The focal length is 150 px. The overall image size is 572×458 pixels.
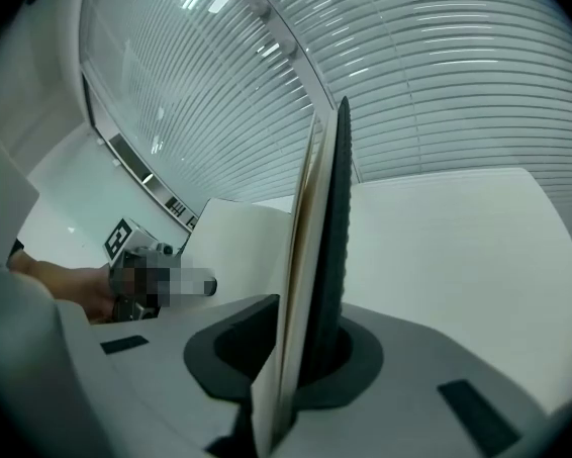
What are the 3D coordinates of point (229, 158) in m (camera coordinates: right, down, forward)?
(-0.203, -0.253, 0.495)

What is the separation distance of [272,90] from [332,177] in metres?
0.367

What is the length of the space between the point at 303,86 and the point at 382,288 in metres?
0.375

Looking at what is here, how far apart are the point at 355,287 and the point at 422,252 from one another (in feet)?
0.384

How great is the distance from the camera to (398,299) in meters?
0.172

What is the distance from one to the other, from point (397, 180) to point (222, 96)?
50.7 cm

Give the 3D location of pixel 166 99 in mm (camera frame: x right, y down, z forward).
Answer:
(-481, -505, 386)

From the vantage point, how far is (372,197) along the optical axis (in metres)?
0.297

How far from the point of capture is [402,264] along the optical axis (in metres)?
0.194

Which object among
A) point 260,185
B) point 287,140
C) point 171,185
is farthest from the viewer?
point 171,185

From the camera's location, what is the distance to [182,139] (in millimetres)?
508

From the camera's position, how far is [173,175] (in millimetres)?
749

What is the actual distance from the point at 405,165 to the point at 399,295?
0.962 feet

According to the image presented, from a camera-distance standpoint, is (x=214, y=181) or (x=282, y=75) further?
(x=214, y=181)

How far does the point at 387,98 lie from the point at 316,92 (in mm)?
141

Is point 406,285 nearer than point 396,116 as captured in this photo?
Yes

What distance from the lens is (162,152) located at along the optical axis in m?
0.629

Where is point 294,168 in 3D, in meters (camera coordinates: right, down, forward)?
(0.026, -0.180, 0.431)

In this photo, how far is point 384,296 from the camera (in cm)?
18.6

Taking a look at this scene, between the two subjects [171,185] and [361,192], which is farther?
[171,185]

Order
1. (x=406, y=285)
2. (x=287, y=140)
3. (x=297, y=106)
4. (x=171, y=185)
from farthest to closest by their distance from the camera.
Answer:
(x=171, y=185) > (x=287, y=140) > (x=297, y=106) > (x=406, y=285)

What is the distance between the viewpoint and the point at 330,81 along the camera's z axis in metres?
0.216

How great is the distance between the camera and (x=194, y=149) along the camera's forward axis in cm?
52.5
